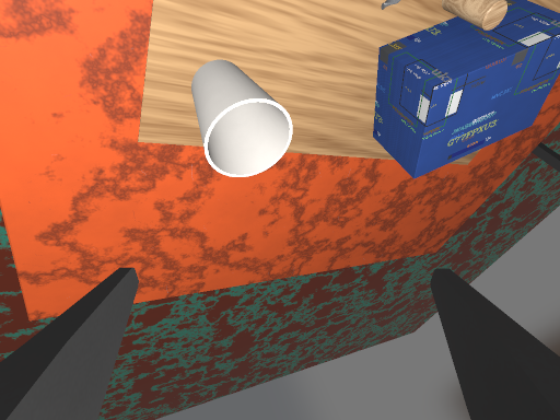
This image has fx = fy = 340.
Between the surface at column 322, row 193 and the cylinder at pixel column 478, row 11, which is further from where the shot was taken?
the surface at column 322, row 193

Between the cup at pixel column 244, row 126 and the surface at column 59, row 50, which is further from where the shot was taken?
the cup at pixel column 244, row 126

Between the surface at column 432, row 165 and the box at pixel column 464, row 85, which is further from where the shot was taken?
the surface at column 432, row 165

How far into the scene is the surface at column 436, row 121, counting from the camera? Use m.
0.373 m

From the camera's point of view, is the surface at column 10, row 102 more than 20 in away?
no

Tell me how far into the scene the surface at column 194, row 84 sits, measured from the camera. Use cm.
32.5 cm

